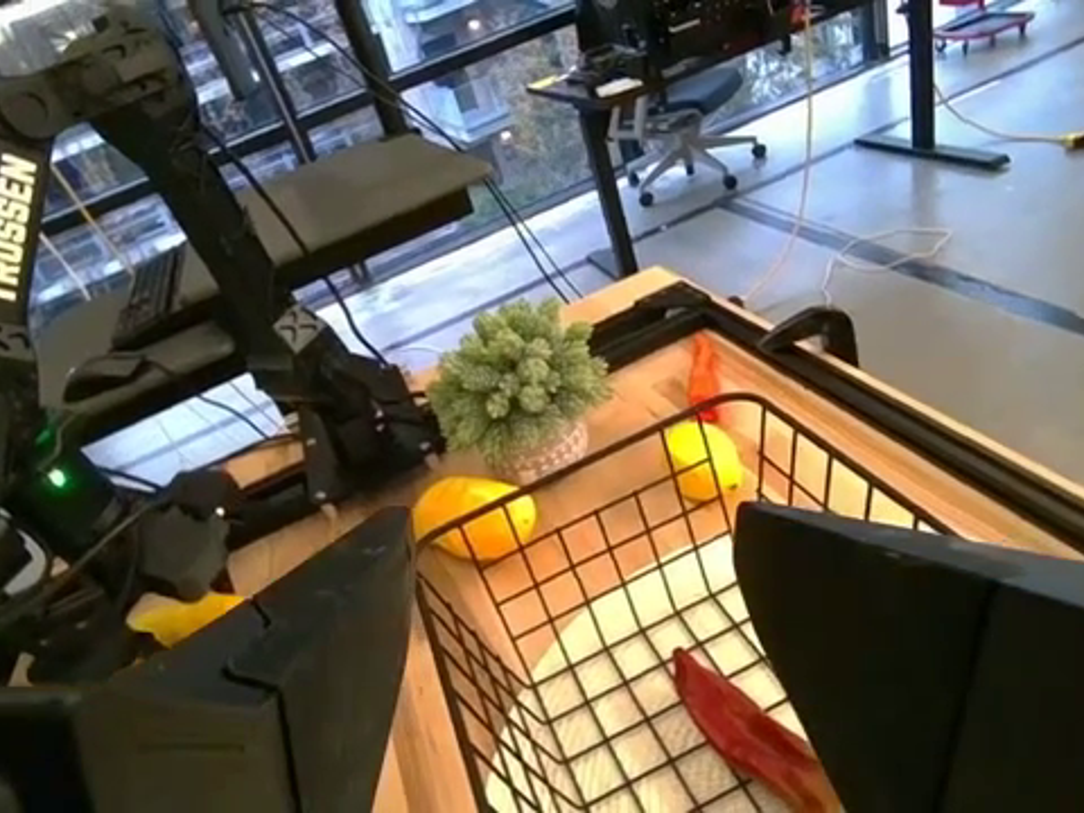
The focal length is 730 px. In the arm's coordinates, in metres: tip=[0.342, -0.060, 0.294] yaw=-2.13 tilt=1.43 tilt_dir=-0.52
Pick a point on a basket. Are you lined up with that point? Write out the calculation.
Basket: at (680, 563)
Going straight down, the gripper lands: below the picture
Error right in the picture: about 0.019 m
Error up in the picture: about 0.296 m
Picture right, in the arm's axes = (cos(yaw), sin(yaw)) = (cos(-2.13), sin(-2.13)) = (-0.531, -0.848)
Picture up, in the arm's axes = (-sin(yaw), cos(yaw)) = (0.848, -0.531)
Move = error right * picture right + error up * picture up = 0.019 * (-0.531, -0.848) + 0.296 * (0.848, -0.531) = (0.241, -0.173) m
Goal = tip + move = (0.342, -0.060) + (0.241, -0.173) = (0.583, -0.233) m
Length of the move = sqrt(0.241^2 + (-0.173)^2) = 0.297 m
Lined up (within 0.02 m)? 0.297 >= 0.02, so no
